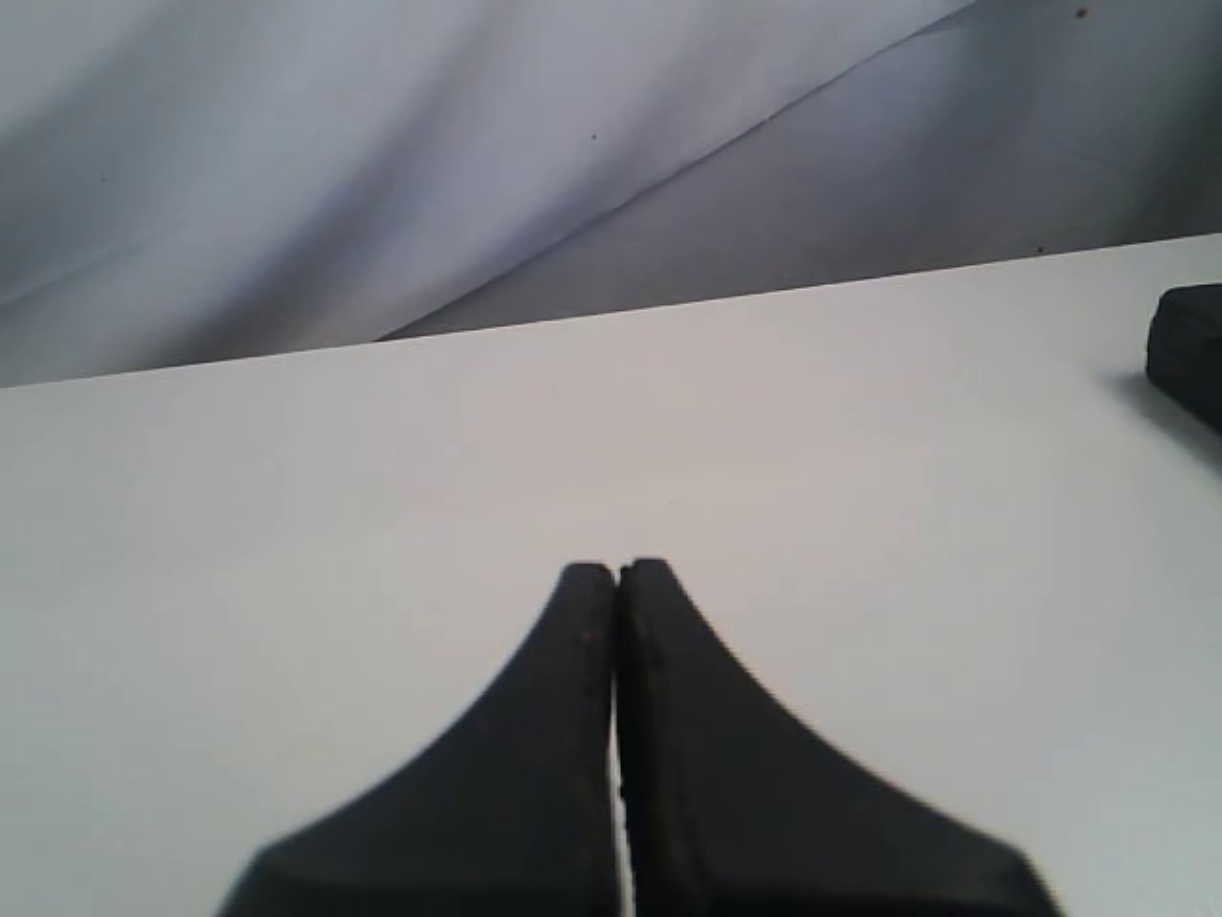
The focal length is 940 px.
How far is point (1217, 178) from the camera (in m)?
1.062
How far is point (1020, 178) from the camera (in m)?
1.039
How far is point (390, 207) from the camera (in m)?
0.918
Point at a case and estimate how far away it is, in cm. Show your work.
Pixel: (1194, 352)
Opposite edges: (1183, 287), (1183, 409)
Size in the image = 409 − 287 = 122 px
Actual size ≈ 6.7 cm
Depth = focal length × actual size / size in the image = 940 × 6.7 / 122 = 51.6 cm
